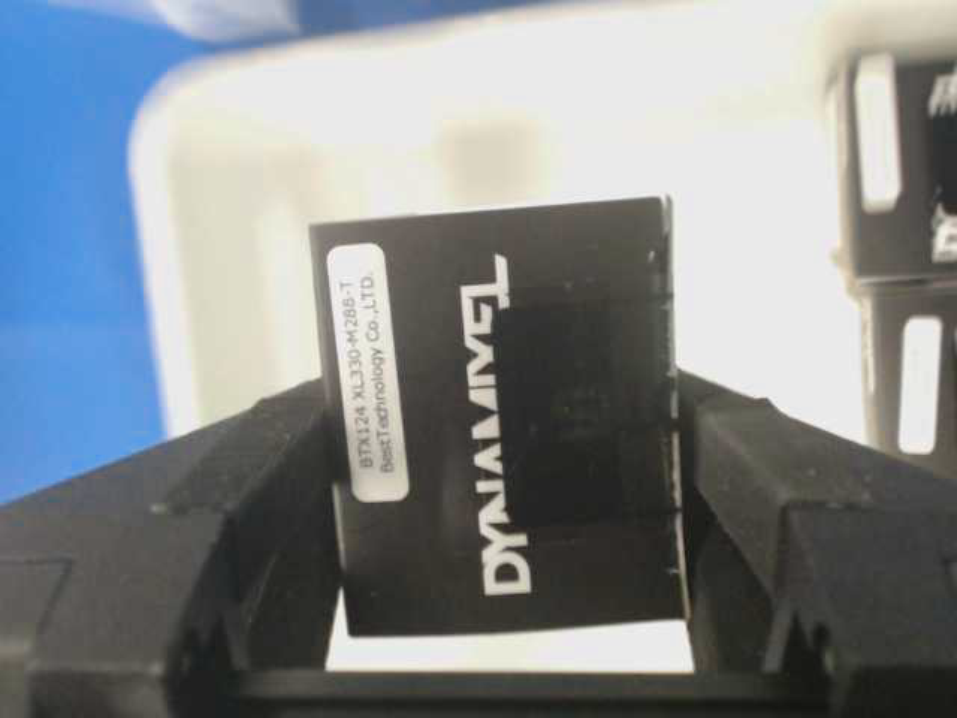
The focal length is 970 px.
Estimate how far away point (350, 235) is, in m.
0.13
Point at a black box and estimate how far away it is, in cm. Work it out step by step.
Location: (497, 340)
Endpoints: (489, 210), (520, 629)
Size in pixels = sqrt((520 - 489)^2 + (629 - 210)^2) = 420 px
True size: about 5.8 cm
Depth = focal length * true size / size in pixels = 970 * 5.8 / 420 = 13.4 cm
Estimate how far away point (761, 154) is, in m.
0.30
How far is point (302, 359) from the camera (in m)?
0.35
